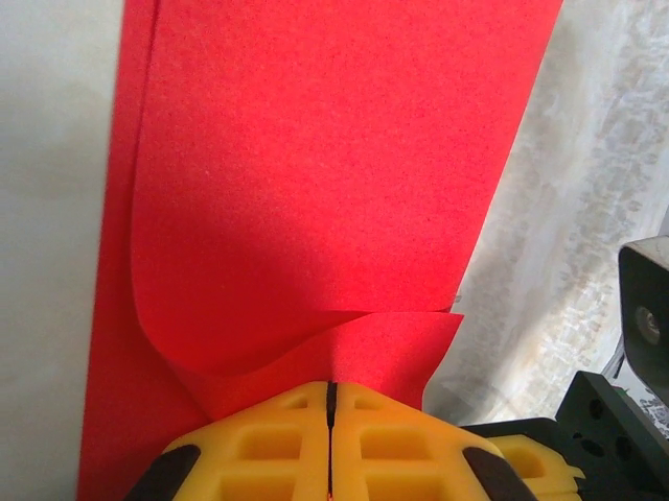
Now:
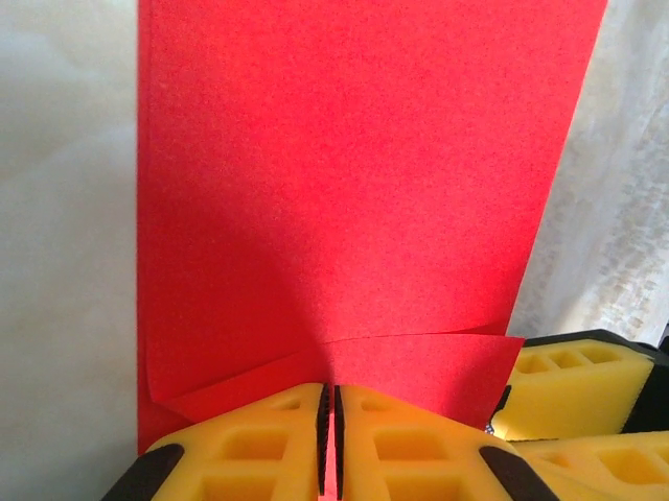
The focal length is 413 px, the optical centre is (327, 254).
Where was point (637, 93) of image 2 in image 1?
[598, 77]
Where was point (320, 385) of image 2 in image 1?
on the gripper
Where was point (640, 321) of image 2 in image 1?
[599, 326]
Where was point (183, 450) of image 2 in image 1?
on the gripper
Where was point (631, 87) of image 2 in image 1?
[593, 68]
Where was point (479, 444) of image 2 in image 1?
on the gripper
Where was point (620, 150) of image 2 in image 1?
[583, 136]
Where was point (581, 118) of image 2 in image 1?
[547, 90]
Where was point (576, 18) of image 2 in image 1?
out of view
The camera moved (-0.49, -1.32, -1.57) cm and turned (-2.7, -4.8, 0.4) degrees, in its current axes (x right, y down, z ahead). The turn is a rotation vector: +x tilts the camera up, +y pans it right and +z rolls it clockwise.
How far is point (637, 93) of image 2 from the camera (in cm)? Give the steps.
Same point in image 1: (598, 77)
Lens distortion: small
Corrected for the turn = (598, 77) rotated by (2.7, 4.8, -0.4) degrees = (656, 39)
Shift in y = 39 − 93 = -54 px
Pixels from centre = 39 − 254 = -215 px
Depth = (focal length × move down − pixels from centre × move ahead) ÷ shift = (413 × (-1.32) − (-215) × (-1.57)) ÷ (-54) = (-545.16 − 337.55) ÷ (-54) = -882.71 ÷ (-54) = 16.3 cm
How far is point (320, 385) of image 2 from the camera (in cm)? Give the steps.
Same point in image 1: it moves with the camera, so can't triangulate
Estimated depth ≈ 8.7 cm
